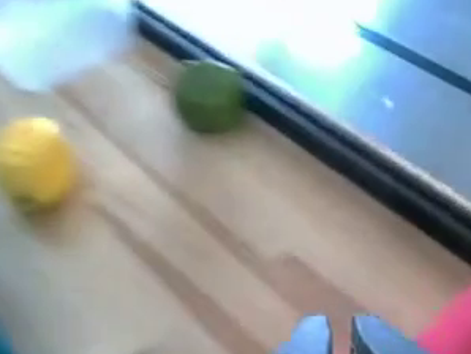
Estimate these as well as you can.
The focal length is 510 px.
the green fruit at pixel 207,87 measured width (inches) = 1.9
